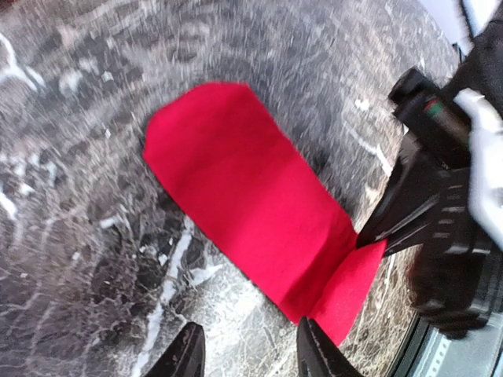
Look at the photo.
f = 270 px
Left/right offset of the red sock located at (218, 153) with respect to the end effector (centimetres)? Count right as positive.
-1.7
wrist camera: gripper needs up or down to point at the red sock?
up
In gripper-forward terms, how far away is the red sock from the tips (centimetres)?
8.4
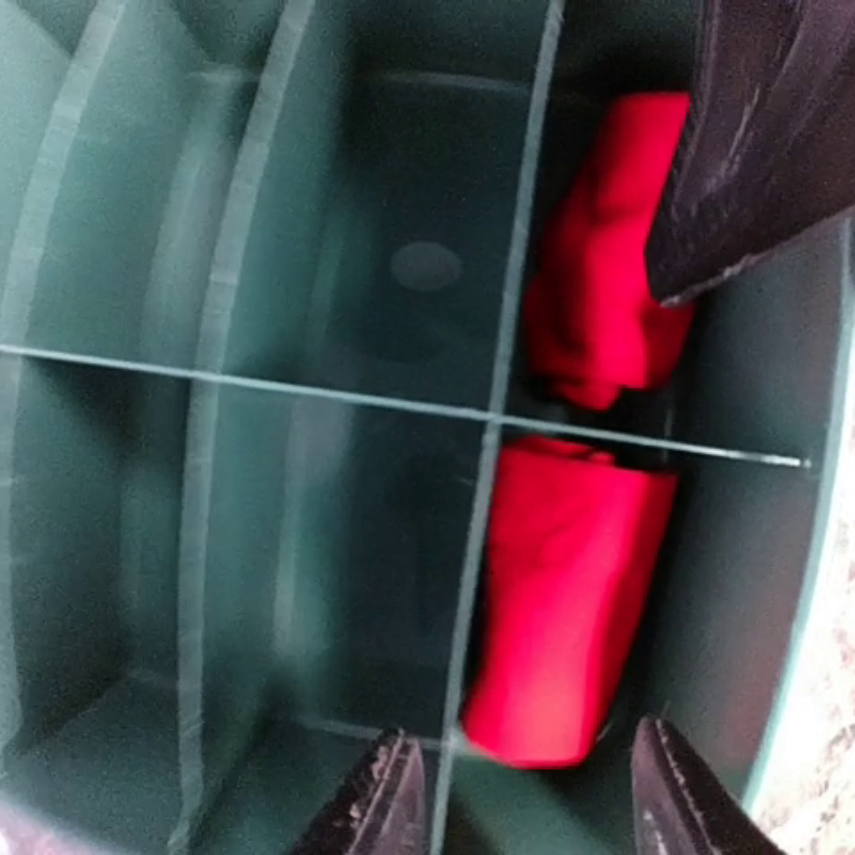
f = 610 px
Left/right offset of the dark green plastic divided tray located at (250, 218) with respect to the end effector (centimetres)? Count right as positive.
-5.8
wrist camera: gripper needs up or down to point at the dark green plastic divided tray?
up
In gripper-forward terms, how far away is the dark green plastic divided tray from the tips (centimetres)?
6.2
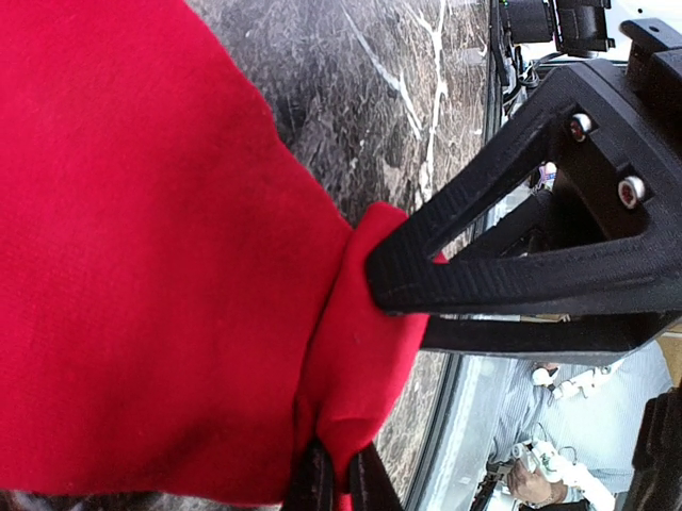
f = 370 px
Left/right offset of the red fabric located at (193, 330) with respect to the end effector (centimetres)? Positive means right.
-2.8
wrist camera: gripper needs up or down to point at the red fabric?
up
